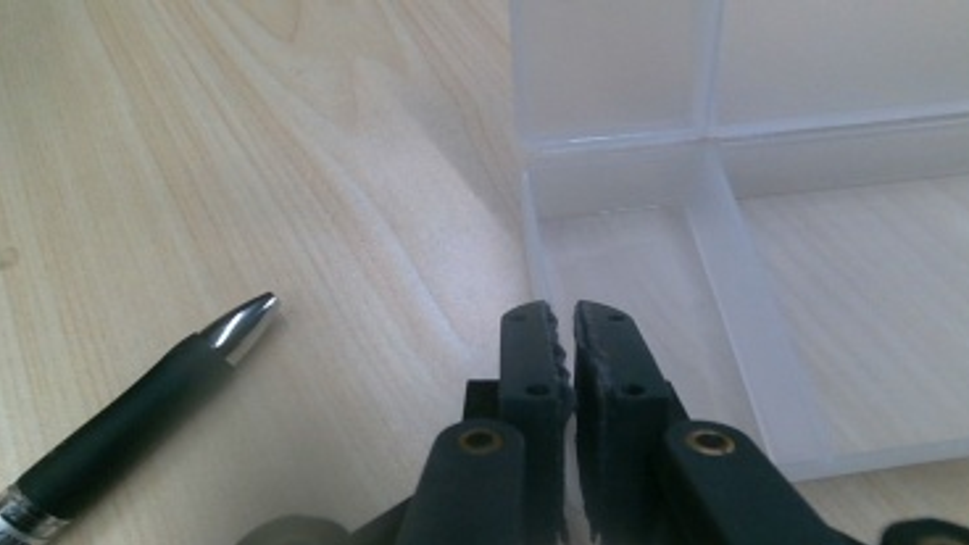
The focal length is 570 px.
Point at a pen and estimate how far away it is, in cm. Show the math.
Pixel: (27, 514)
Edge pixels: (85, 425), (126, 470)
Size in pixels = √((126 − 85)² + (470 − 425)²) = 61 px
True size ≈ 1.1 cm
Depth = focal length × true size ÷ size in pixels = 570 × 1.1 ÷ 61 = 10.3 cm
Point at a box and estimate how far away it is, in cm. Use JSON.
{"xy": [743, 130], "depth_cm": 14.8}
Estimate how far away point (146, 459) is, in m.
0.114
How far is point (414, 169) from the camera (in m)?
0.147
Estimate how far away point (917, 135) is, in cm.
14.6
